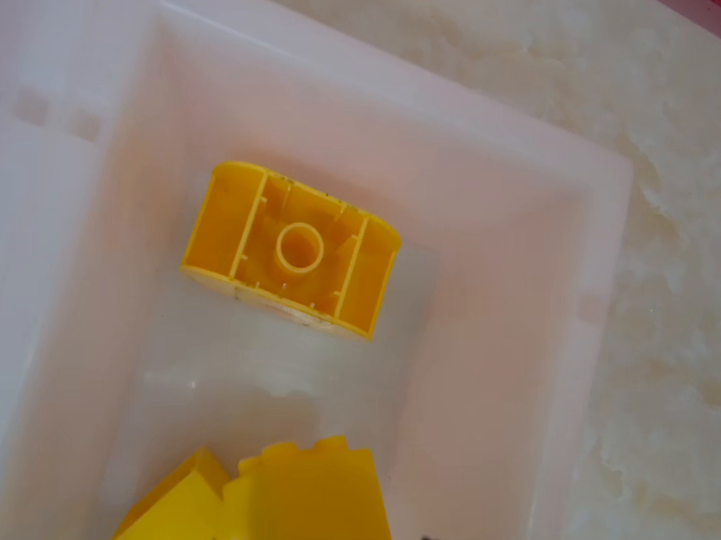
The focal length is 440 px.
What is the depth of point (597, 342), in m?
0.099
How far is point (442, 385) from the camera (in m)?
0.147
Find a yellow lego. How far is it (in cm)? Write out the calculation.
Position in the image: (283, 248)
Edge pixels: (200, 213), (386, 285)
Apparent span = sqrt((386 - 200)^2 + (285 - 213)^2) = 199 px
Physical span: about 6.0 cm
Depth = focal length * physical span / apparent span = 440 * 6.0 / 199 = 13.3 cm
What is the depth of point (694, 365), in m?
0.195
